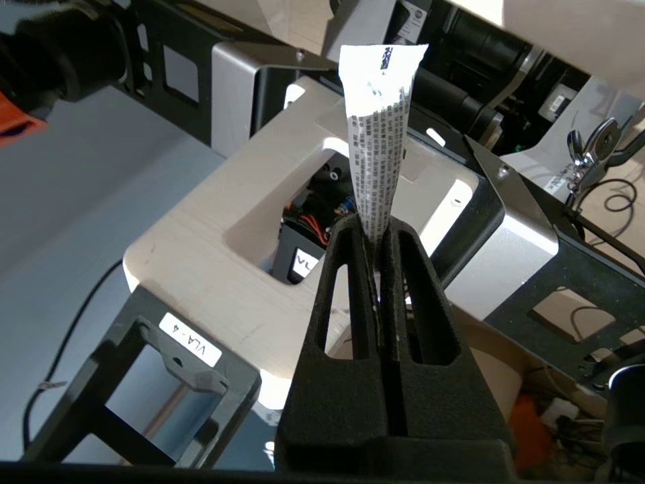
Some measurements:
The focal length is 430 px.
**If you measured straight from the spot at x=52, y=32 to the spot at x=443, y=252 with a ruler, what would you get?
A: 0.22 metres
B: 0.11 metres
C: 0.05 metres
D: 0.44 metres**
D

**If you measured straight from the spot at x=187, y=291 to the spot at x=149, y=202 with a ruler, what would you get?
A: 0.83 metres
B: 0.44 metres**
A

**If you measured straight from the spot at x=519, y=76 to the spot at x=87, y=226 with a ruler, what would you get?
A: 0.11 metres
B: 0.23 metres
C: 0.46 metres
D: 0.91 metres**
D

